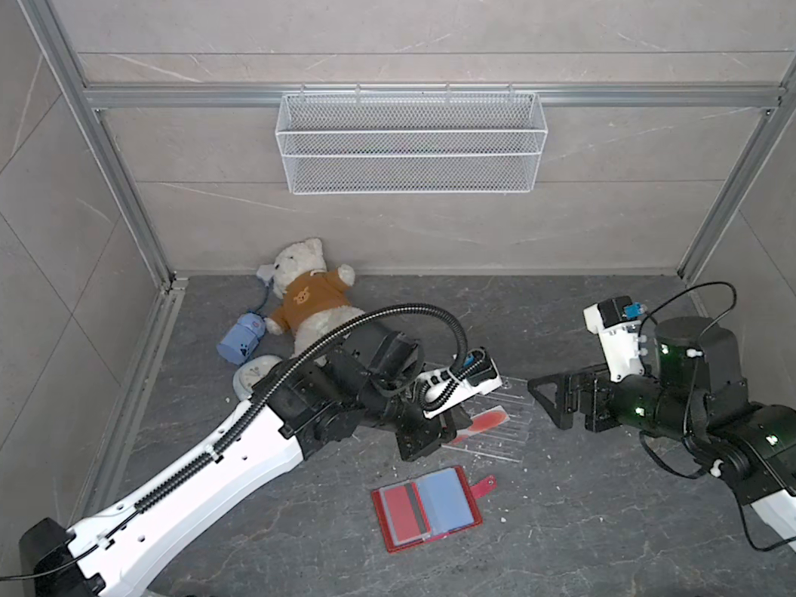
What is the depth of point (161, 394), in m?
1.032
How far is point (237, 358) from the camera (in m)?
1.060
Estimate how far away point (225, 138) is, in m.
1.027
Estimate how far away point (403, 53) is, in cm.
89.9
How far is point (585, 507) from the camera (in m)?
0.893
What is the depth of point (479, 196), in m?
1.116
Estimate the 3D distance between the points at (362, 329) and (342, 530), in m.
0.475
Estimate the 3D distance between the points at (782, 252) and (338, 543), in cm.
92.7
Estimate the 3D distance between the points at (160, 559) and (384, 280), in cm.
85.5
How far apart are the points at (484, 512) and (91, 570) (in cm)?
62.1
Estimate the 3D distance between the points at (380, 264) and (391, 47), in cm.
48.6
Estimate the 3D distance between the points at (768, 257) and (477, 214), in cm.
55.7
